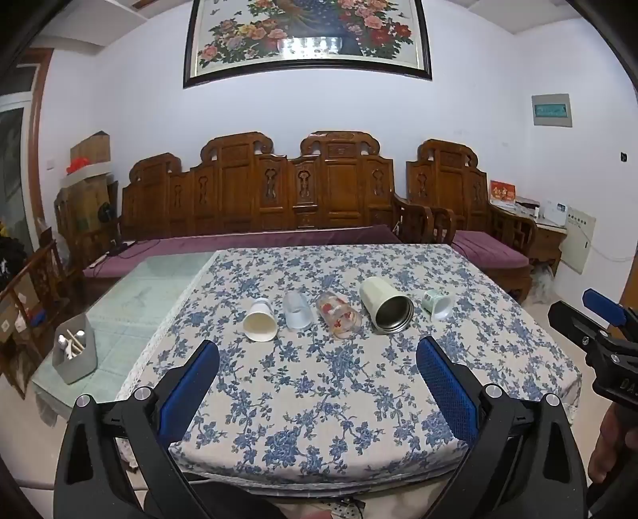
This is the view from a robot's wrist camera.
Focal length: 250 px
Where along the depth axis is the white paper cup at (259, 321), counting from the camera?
46.8 cm
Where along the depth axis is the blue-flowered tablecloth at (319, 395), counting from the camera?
36.1 cm
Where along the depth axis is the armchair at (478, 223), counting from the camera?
155.4 cm
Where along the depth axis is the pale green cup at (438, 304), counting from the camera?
51.3 cm
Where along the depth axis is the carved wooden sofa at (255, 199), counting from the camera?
153.9 cm
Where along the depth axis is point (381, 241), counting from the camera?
132.2 cm
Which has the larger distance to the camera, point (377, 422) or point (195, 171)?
point (195, 171)
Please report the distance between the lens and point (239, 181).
151.0 cm
